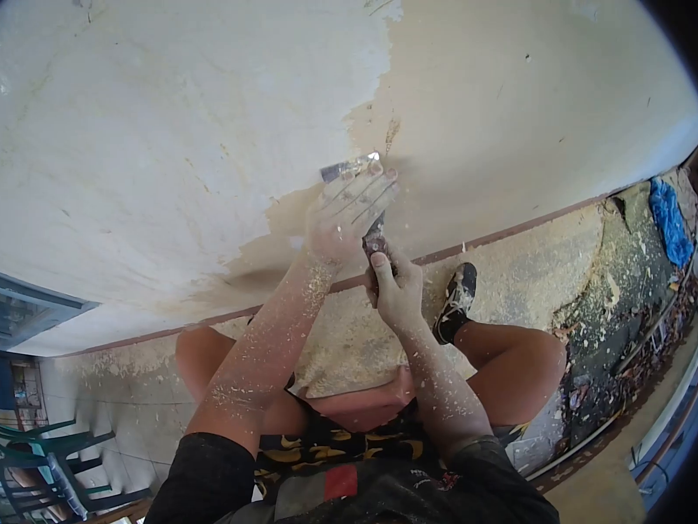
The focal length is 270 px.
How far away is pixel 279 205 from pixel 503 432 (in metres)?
0.470

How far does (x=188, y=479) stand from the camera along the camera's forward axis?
14.6 cm

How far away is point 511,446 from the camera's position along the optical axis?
636mm

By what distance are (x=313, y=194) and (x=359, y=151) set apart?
0.079 metres

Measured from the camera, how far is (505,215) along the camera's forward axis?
590 millimetres

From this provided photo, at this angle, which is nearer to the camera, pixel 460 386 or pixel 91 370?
pixel 460 386

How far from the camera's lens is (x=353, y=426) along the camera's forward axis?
52.7 cm

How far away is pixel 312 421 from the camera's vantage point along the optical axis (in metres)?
0.439

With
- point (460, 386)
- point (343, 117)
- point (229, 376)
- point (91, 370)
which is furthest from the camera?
point (91, 370)

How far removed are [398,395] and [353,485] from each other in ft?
1.161

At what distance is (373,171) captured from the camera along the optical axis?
0.263 meters

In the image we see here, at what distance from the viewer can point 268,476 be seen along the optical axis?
1.128 ft

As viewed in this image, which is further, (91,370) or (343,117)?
(91,370)

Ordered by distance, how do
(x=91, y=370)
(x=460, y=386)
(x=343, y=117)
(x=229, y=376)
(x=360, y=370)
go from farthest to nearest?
(x=91, y=370), (x=360, y=370), (x=460, y=386), (x=229, y=376), (x=343, y=117)

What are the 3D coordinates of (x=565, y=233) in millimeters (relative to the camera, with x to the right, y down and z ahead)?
(853, -110, 788)

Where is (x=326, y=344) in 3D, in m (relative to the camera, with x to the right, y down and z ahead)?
(-0.068, 0.255, 0.809)

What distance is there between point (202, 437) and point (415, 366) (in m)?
0.270

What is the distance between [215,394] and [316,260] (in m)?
0.197

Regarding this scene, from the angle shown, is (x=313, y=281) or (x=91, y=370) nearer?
(x=313, y=281)

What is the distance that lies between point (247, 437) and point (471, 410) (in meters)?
0.284

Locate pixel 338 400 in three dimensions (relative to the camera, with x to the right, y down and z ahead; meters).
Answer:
(-0.020, 0.338, 0.592)

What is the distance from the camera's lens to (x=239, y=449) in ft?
0.641

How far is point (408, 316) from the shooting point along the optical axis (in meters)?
0.313
